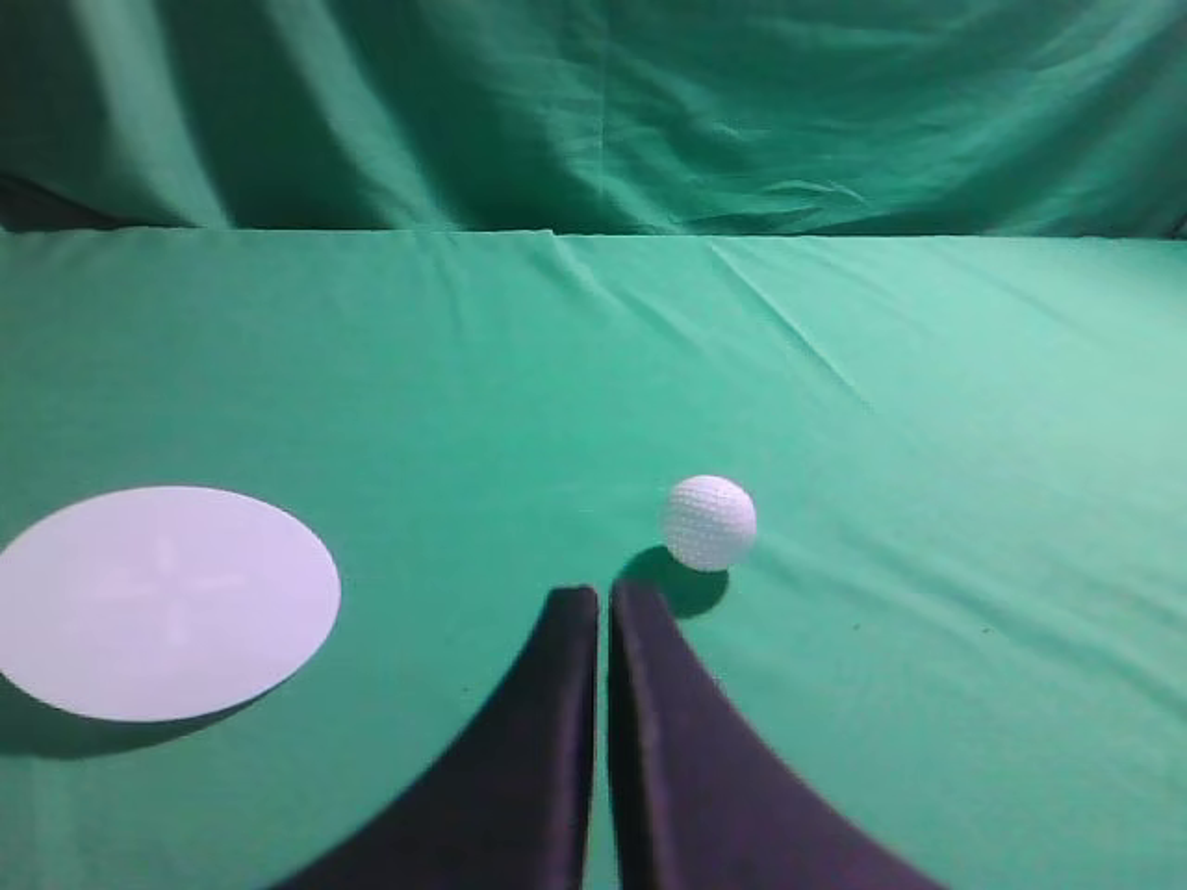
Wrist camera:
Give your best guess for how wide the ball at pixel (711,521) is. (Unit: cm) Roughly 3.9 cm.
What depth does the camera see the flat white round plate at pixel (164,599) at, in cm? Roughly 33.3 cm.
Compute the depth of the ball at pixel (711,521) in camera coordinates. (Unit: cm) Roughly 36.8 cm.
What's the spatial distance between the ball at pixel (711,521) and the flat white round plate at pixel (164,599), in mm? Roughly 207 mm.
